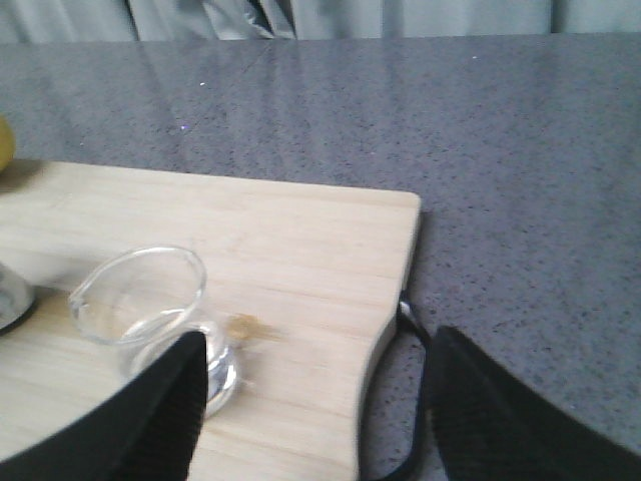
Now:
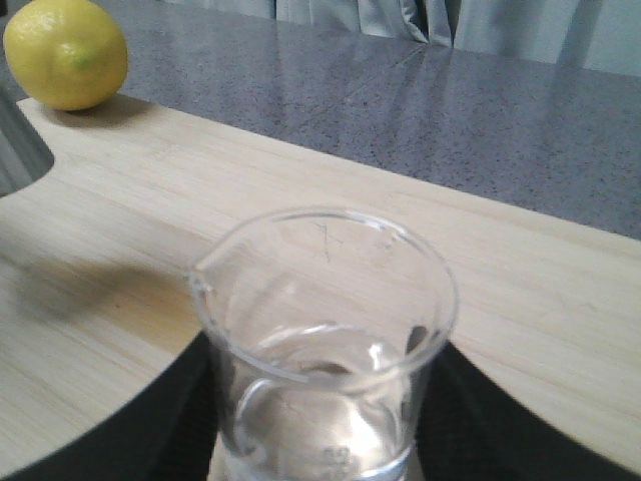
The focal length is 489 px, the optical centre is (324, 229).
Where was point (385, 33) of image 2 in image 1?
[238, 36]
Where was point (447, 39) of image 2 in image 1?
[289, 32]
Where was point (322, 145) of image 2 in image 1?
[191, 162]
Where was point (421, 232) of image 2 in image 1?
[257, 220]
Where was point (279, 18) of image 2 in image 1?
[143, 39]
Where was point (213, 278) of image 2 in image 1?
[94, 294]
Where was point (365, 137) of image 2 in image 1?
[225, 146]
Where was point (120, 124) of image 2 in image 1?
[21, 186]
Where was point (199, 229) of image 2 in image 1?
[101, 257]
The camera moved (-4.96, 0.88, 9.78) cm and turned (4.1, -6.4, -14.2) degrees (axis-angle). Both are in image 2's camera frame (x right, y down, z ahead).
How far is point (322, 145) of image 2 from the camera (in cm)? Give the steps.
In image 1: (191, 162)
Lens distortion: small
Without the rotation = (191, 162) rotated by (-4.1, 6.4, 14.2) degrees = (264, 175)
Shift in x = 264 - 322 = -58 px
Pixels from centre = 264 - 324 = -60 px
Depth = (focal length * move right - pixels from centre * move ahead) / shift = (489 * (-4.96) - (-60) * 9.78) / (-58) = (-2425.44 - (-586.8)) / (-58) = -1838.64 / (-58) = 31.7 cm
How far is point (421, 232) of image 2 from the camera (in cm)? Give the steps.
In image 1: (257, 220)
Lens distortion: small
Without the rotation = (257, 220) rotated by (-4.1, 6.4, 14.2) degrees = (311, 245)
Shift in x = 311 - 421 = -110 px
Pixels from centre = 311 - 324 = -13 px
Depth = (focal length * move right - pixels from centre * move ahead) / shift = (489 * (-4.96) - (-13) * 9.78) / (-110) = (-2425.44 - (-127.14)) / (-110) = -2298.3 / (-110) = 20.9 cm
